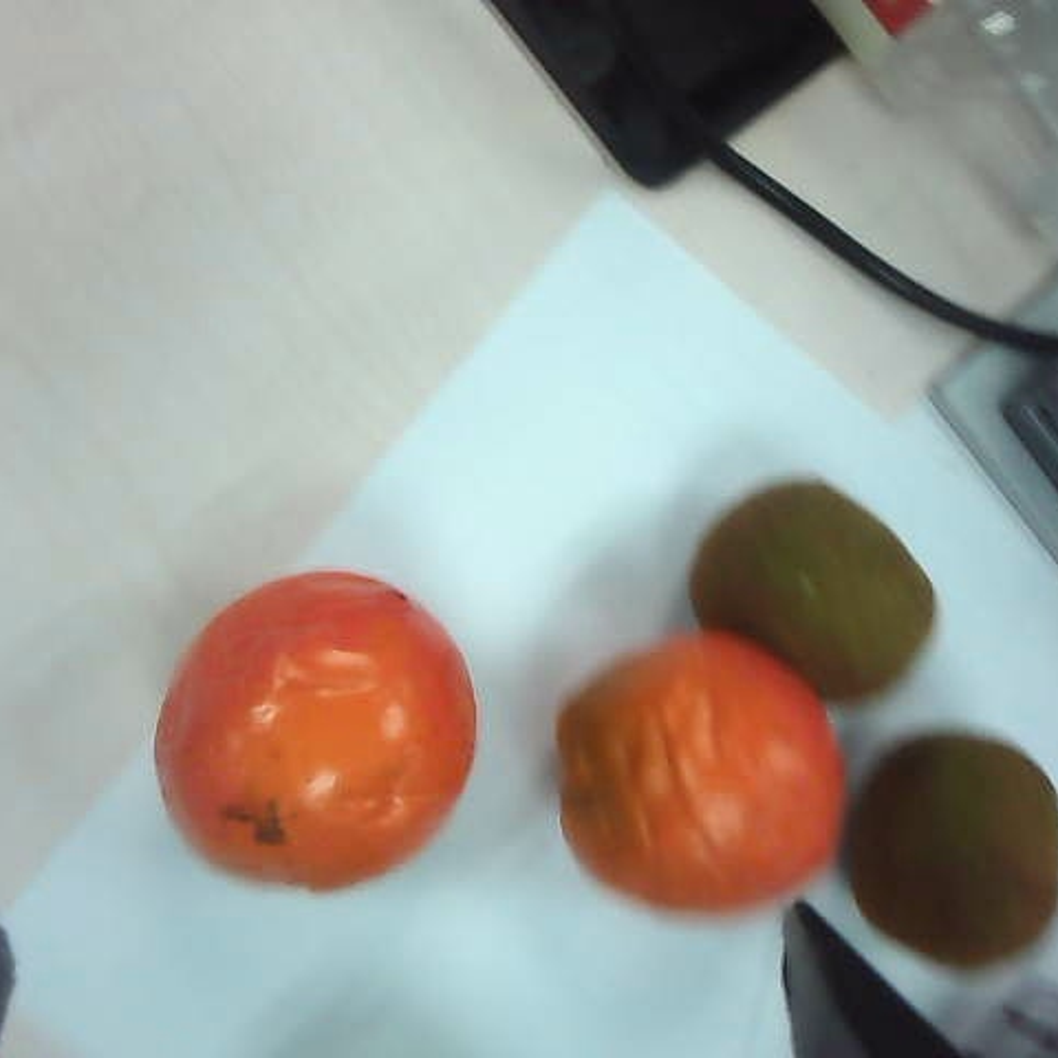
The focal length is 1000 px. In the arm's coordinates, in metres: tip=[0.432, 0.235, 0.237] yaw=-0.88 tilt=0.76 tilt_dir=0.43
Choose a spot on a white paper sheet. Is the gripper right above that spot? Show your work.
White paper sheet: pixel (629, 402)
Spot straight below the gripper: (311, 796)
Offset right in the picture ~ 0.100 m
Offset up in the picture ~ 0.117 m
Picture right, in the arm's axes = (cos(yaw), sin(yaw)) = (cos(-0.88), sin(-0.88)) = (0.637, -0.771)
Picture up, in the arm's axes = (-sin(yaw), cos(yaw)) = (0.771, 0.637)
Move = offset right * picture right + offset up * picture up = 0.100 * (0.637, -0.771) + 0.117 * (0.771, 0.637) = (0.154, -0.003) m
Goal = tip + move = (0.432, 0.235) + (0.154, -0.003) = (0.586, 0.232) m
Distance to move = sqrt(0.154**2 + (-0.003)**2) = 0.154 m
Lined up (within 0.02 m)? 0.154 >= 0.02, so no
